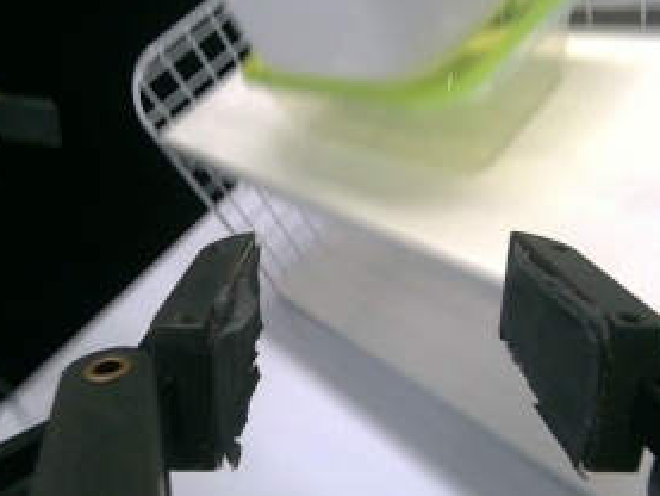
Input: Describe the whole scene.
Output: Two black gripper jaws with ragged inner pads stand apart in the foreground, with nothing held between them. Behind them is a tilted view of a white shelf with wire grid sides, with a blurry, pale container with a lime green rim on top. A white surface lies beneath the shelf, and the area to the left is very dark.
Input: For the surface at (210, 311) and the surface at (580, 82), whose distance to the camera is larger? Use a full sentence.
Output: Comparing how far the surface at (210, 311) and the surface at (580, 82) are from the camera, the farther is the surface at (580, 82).
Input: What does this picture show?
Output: A gripper with two worn black jaws is open in front of a white wire-sided shelf that holds a container with a bright green rim.
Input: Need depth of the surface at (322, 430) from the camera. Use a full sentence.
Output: The camera is separated from the surface at (322, 430) by 40.5 cm.
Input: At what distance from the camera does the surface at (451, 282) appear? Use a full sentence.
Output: From the viewpoint of this photo, the surface at (451, 282) is 42.5 cm away.
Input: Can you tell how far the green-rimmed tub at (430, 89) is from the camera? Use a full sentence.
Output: The range from the camera to the green-rimmed tub at (430, 89) is 18.8 cm.
